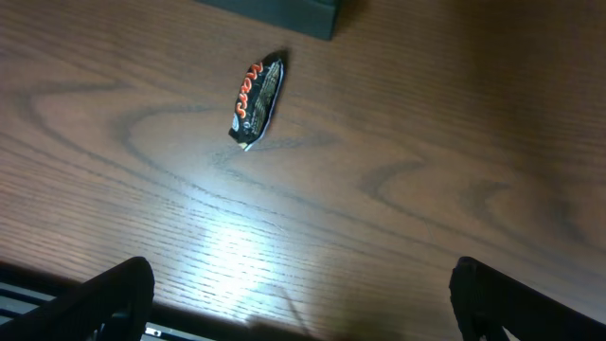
Laterally, the dark chocolate bar near (259,89) lies away from the gripper tips by 34 millimetres to the left.
The gripper's remaining advance to be level with the dark chocolate bar near (259,89) is 180 millimetres.
In the end effector frame, the vertical misalignment between the approach axis and the dark chocolate bar near (259,89) is 27 millimetres up.
